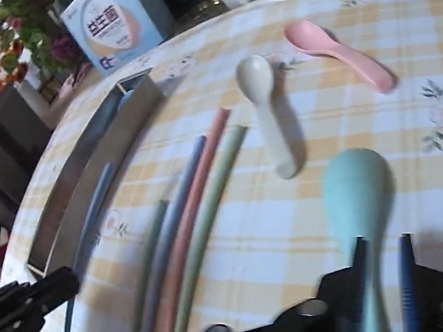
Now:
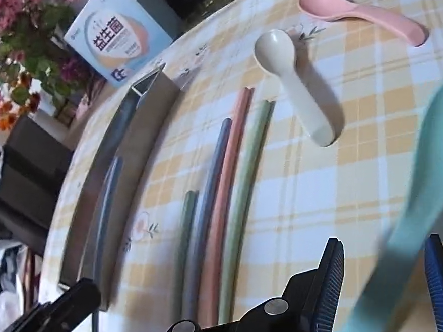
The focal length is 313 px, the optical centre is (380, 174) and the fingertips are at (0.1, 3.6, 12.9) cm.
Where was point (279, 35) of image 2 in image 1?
[260, 62]
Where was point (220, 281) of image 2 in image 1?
[181, 289]
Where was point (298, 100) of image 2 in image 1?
[268, 131]
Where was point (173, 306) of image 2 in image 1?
[135, 304]
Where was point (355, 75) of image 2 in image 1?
[323, 114]
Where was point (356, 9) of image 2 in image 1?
[334, 49]
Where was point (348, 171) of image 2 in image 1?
[304, 205]
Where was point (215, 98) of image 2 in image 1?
[194, 112]
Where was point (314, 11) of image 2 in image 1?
[297, 43]
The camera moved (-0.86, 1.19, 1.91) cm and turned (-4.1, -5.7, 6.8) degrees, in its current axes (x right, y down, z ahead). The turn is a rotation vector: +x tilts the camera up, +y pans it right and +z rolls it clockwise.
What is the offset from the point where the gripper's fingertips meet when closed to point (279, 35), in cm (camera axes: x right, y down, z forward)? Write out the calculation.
In image 1: (260, 62)
Lens distortion: too large to triangulate
Depth by eye: about 24.3 cm
Right of the camera: about -8.9 cm
Down from the camera: about -12.1 cm
Offset = (right, down, depth) - fingertips = (-8.9, -12.1, 24.3) - (0.1, 3.6, 12.9) = (-9.0, -15.7, 11.4) cm
Is that point where the fingertips would close? no
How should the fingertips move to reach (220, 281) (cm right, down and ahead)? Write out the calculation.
In image 1: (181, 289)
Lens distortion: too large to triangulate
Depth by eye: about 16.5 cm
Right of the camera: about -9.8 cm
Down from the camera: about 6.6 cm
Offset = (right, down, depth) - fingertips = (-9.8, 6.6, 16.5) - (0.1, 3.6, 12.9) = (-9.9, 3.0, 3.6) cm
Is that point where the fingertips would close? no
